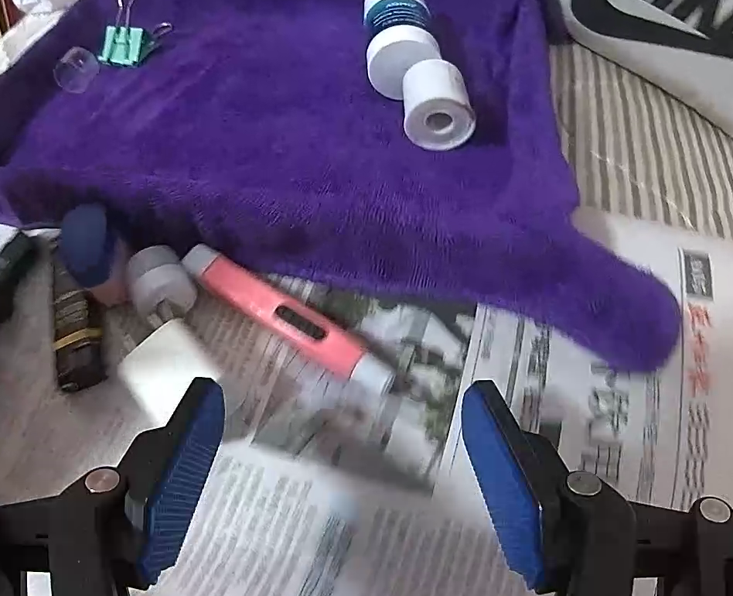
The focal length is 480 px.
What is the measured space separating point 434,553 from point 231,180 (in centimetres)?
16.7

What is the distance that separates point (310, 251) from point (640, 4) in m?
0.220

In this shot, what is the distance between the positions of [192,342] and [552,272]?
0.369 ft

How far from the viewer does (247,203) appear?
14.8cm

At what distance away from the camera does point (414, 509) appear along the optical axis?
0.134 metres

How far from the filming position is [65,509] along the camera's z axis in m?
0.063

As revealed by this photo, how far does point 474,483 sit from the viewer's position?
0.136 meters

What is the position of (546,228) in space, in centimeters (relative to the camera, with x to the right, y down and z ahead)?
(5.3, -2.0, 13.2)

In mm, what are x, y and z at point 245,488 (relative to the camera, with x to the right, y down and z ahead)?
(-38, 61, 139)

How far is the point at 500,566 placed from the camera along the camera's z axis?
0.122 metres

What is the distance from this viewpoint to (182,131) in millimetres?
217

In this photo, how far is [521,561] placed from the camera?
72 mm

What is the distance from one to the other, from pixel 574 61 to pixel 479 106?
9.1cm

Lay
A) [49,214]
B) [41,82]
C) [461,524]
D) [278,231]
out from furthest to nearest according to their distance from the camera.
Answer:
[41,82]
[49,214]
[278,231]
[461,524]

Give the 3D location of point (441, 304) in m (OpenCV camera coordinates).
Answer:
(0.027, 0.002, 0.168)

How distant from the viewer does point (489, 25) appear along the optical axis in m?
0.233

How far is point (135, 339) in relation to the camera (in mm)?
167

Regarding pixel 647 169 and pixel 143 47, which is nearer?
pixel 647 169

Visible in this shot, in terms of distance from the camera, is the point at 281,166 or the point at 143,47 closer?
the point at 281,166

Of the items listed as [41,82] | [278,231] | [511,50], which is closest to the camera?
[278,231]

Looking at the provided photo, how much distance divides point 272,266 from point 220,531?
95 millimetres

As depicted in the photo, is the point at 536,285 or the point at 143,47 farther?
the point at 143,47

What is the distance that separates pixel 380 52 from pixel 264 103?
0.067m
